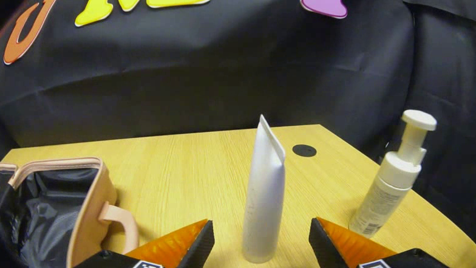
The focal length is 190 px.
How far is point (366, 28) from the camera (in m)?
0.421
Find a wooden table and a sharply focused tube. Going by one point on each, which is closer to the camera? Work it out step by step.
Wooden table: at (194, 176), depth ≈ 30.0 cm
Sharply focused tube: at (263, 194), depth ≈ 12.8 cm
Compare the depths: 12.8 < 30.0
Closer: sharply focused tube
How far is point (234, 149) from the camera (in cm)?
38.4
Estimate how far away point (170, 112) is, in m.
0.386
